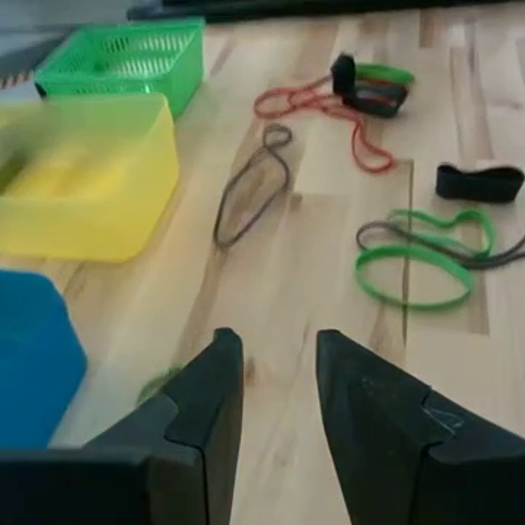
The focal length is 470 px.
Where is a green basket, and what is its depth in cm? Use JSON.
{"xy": [118, 57], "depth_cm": 53.1}
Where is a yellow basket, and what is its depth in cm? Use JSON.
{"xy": [47, 183], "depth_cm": 42.9}
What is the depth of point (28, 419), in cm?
24.0
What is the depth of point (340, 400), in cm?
8.7
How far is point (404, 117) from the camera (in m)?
0.401
